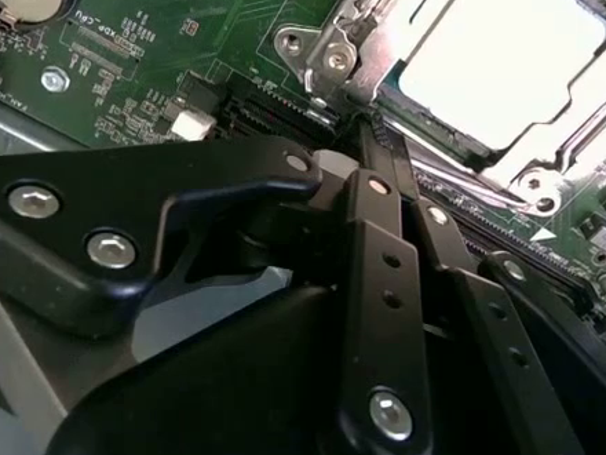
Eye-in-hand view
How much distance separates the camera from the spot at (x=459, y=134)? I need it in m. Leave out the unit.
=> 0.154
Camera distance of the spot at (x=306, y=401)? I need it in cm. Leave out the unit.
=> 7.3
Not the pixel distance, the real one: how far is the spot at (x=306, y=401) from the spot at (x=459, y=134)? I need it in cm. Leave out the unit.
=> 10.5
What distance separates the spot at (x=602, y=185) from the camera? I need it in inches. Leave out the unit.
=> 6.5
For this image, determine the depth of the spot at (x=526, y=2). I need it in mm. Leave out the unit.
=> 128
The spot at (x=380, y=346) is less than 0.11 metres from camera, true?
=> Yes.
